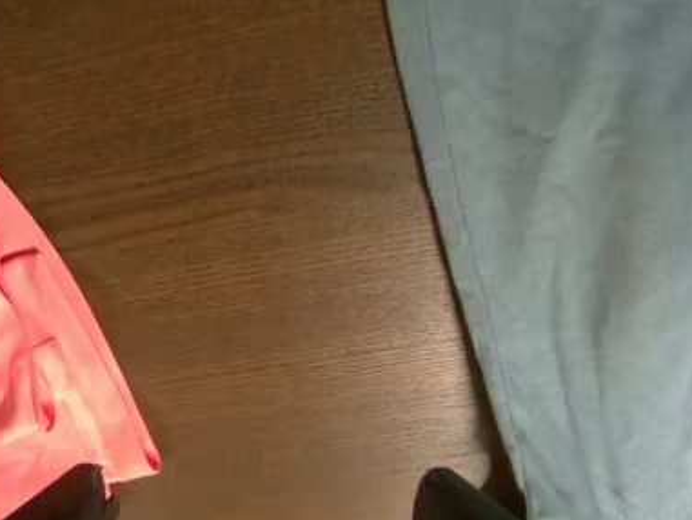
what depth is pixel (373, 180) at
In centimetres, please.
About 23.8 cm
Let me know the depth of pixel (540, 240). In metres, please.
About 0.243 m
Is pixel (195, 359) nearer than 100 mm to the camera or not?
No
